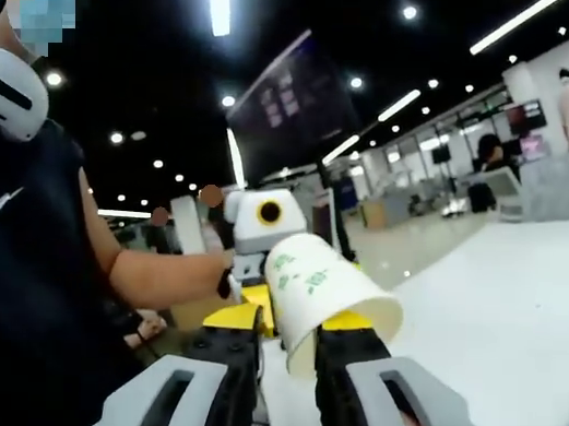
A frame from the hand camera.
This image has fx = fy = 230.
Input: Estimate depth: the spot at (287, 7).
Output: ~1.55 meters
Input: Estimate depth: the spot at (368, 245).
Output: ~4.34 meters
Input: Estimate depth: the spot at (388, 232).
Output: ~4.74 meters
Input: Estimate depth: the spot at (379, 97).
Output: ~3.84 meters
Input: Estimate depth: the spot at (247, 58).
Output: ~2.19 meters
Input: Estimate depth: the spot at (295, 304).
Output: ~0.11 meters
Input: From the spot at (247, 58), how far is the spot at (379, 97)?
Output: ~2.85 meters
